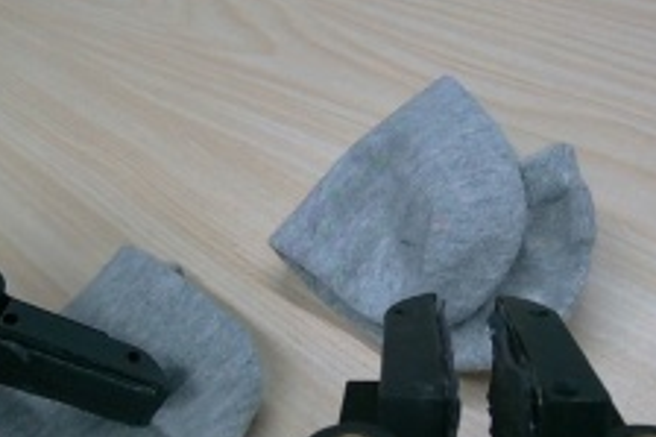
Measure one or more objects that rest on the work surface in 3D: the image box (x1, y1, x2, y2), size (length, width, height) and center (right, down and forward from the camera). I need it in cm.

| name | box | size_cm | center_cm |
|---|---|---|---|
| gray fabric cap | [269, 76, 527, 334] | [6.8, 6.4, 3.5] | [2.4, 0.4, 18.2] |

